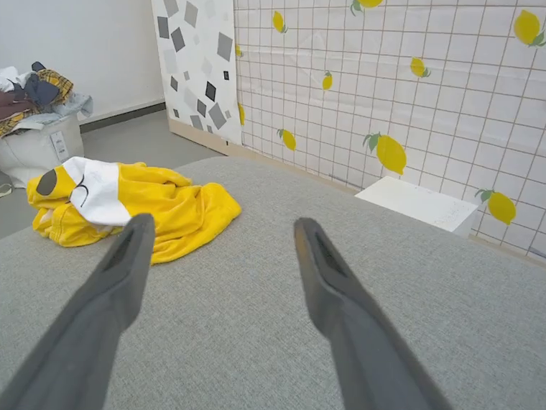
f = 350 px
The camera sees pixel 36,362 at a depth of 6cm.
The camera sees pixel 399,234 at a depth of 39cm.
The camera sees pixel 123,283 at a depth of 9cm.
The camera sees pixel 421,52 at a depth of 81cm.
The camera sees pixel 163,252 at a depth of 34cm.
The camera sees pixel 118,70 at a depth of 177cm.
